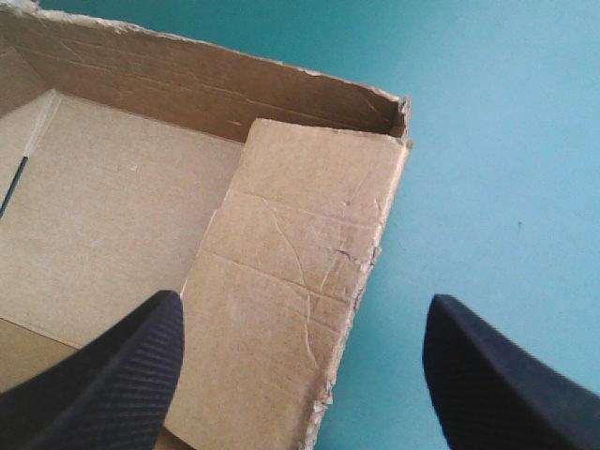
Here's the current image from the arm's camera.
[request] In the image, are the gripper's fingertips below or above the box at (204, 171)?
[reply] Below
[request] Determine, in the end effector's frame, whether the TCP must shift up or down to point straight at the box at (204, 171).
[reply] Down
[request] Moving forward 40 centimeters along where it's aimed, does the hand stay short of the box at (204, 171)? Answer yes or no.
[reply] No
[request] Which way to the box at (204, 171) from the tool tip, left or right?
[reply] Left
